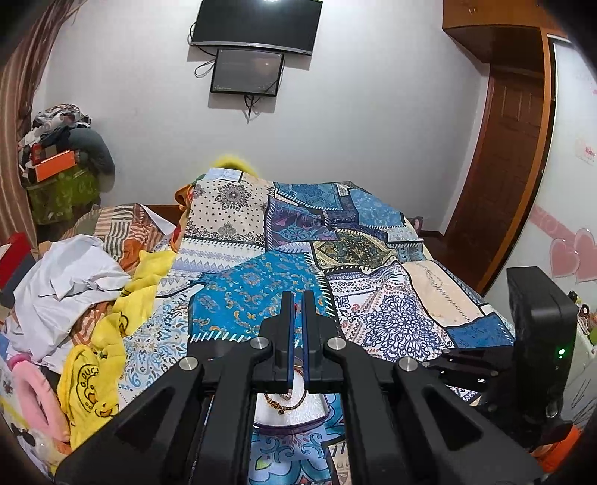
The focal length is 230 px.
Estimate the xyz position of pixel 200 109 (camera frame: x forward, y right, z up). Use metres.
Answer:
(1.150, -0.611, 0.806)

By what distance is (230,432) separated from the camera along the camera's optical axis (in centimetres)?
4.0

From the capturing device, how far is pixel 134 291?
356mm

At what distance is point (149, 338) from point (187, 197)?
0.496 meters

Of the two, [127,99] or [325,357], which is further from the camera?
[127,99]

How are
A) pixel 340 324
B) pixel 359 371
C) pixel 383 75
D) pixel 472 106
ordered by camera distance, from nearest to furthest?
pixel 359 371
pixel 340 324
pixel 383 75
pixel 472 106

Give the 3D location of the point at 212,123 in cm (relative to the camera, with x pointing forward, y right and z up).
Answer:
(121.9, -54.0, 73.0)

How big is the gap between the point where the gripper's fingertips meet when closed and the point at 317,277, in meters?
0.297

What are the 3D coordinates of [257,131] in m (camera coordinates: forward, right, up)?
(1.319, -0.266, 0.688)

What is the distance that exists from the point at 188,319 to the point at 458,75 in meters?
2.440

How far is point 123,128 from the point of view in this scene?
1039mm

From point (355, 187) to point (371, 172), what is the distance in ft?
2.686

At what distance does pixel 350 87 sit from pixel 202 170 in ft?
3.719

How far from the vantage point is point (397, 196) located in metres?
1.813

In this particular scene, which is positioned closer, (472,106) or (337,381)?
(337,381)

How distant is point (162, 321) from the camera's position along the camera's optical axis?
0.276 meters

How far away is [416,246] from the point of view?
683 mm

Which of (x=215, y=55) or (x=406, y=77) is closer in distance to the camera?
(x=215, y=55)

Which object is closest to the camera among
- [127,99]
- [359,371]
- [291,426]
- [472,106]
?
[359,371]

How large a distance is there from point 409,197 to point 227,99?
164.2cm

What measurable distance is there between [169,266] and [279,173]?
1166 mm

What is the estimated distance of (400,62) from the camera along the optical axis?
1.177 metres

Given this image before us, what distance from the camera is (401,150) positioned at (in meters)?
1.579

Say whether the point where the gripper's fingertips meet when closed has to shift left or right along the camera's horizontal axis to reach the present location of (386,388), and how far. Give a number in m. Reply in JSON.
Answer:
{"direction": "right", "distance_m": 0.030}

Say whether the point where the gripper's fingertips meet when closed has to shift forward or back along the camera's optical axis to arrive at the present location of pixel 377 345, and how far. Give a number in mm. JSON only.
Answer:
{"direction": "forward", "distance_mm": 141}

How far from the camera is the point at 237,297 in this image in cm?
33.5

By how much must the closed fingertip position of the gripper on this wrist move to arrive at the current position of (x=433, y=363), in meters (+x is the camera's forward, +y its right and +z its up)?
(0.014, 0.110, -0.066)
